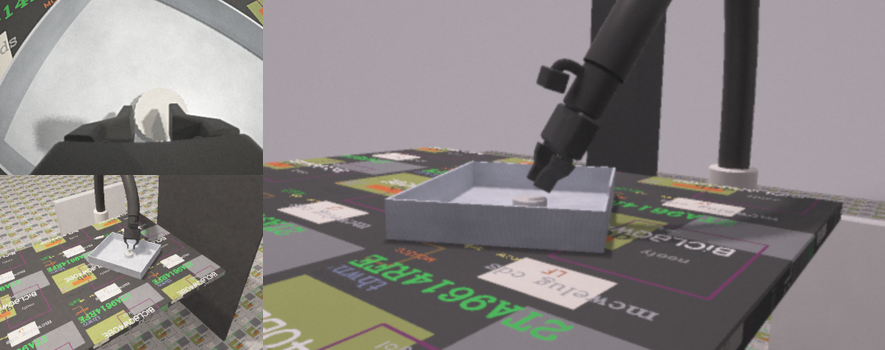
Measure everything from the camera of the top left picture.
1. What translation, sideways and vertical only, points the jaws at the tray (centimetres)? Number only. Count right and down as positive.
[-1.3, -4.2]
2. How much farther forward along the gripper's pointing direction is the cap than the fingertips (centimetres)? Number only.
2.1
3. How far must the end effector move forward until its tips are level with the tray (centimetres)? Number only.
6.4
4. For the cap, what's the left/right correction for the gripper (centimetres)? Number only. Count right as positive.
0.5
